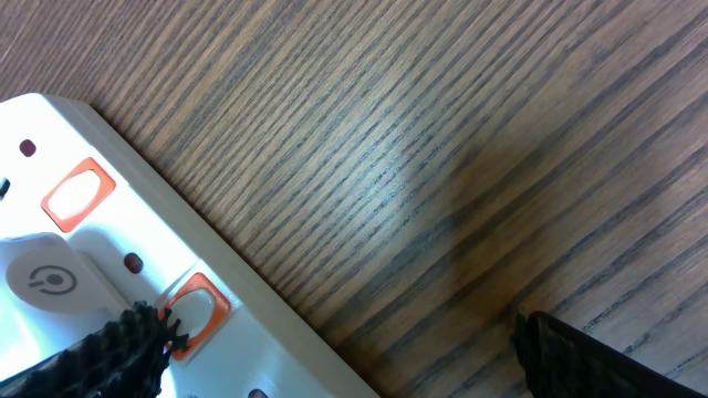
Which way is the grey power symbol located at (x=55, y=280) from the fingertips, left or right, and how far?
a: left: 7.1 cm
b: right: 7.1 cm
a
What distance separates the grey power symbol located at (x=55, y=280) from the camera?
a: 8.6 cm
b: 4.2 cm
a
